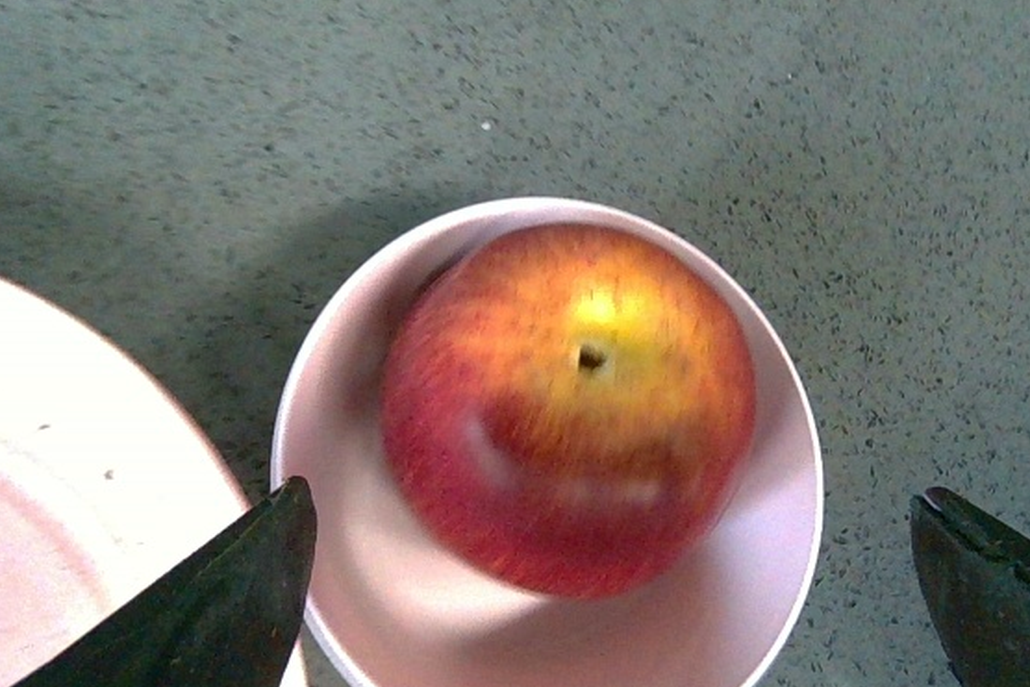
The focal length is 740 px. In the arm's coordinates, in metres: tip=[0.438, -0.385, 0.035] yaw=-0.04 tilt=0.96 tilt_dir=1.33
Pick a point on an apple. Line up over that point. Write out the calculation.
Apple: at (567, 389)
Spot straight below the gripper: (522, 552)
Offset right in the image ≈ 0.003 m
Offset up in the image ≈ 0.026 m
Image right, in the arm's axes = (cos(yaw), sin(yaw)) = (cos(-0.04), sin(-0.04)) = (0.999, -0.040)
Image up, in the arm's axes = (-sin(yaw), cos(yaw)) = (0.040, 0.999)
Move = offset right × image right + offset up × image up = 0.003 × (0.999, -0.040) + 0.026 × (0.040, 0.999) = (0.004, 0.026) m
Goal = tip + move = (0.438, -0.385) + (0.004, 0.026) = (0.442, -0.359) m
Distance to move = √(0.004² + 0.026²) = 0.026 m
Lined up to begin with (within 0.02 m)? 0.026 ≥ 0.02, so no
